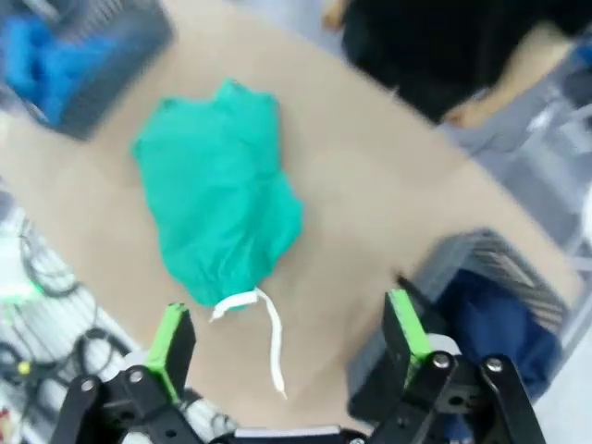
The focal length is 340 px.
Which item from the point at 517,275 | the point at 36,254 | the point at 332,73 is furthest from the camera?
the point at 36,254

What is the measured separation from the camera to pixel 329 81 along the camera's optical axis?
533 mm

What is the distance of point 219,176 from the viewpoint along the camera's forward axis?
439 mm

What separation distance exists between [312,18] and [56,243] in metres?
1.53

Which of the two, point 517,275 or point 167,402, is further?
point 517,275

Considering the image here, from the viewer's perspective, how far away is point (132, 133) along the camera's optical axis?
0.53 metres

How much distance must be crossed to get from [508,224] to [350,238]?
0.943ft

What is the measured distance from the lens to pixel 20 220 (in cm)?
66.6

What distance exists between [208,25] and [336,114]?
30.7 cm

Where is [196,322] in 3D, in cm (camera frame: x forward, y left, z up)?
(51.3, 15.8, -14.6)

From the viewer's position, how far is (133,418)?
84 mm

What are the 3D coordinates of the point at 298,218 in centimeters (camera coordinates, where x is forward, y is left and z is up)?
(48.0, -0.4, 1.7)

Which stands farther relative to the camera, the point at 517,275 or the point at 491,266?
the point at 491,266

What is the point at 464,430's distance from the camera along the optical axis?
12.42 inches

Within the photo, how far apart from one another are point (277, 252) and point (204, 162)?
161 mm

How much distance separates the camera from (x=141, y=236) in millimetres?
522

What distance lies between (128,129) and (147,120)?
1.59 inches

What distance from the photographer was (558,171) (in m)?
1.35

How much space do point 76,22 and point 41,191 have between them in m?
0.35

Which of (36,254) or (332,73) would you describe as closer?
(332,73)

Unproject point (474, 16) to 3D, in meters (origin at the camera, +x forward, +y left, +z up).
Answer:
(0.391, -0.274, 0.330)

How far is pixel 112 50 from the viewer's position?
16.50 inches

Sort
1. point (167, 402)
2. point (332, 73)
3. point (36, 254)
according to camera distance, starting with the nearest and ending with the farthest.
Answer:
point (167, 402) → point (332, 73) → point (36, 254)
